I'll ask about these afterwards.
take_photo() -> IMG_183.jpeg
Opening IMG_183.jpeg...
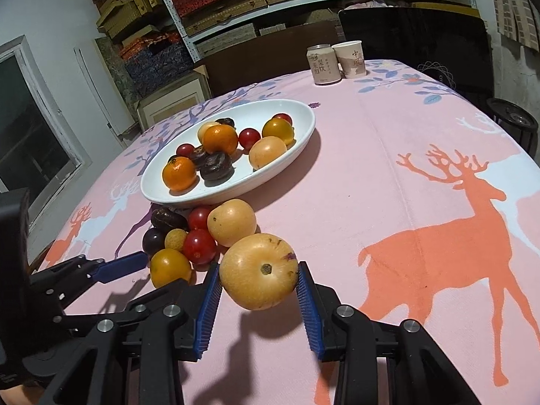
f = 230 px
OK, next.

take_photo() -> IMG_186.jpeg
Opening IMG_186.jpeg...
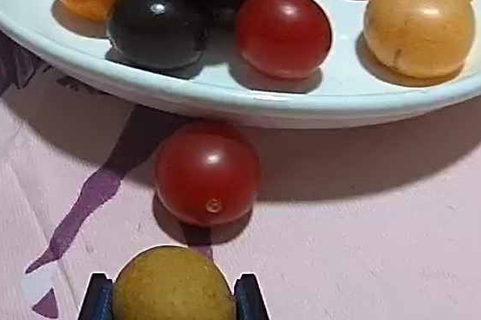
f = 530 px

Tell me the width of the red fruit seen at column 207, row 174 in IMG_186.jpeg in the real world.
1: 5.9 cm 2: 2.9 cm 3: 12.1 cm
2: 2.9 cm
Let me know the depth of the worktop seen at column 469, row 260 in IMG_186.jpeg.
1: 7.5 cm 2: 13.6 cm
2: 13.6 cm
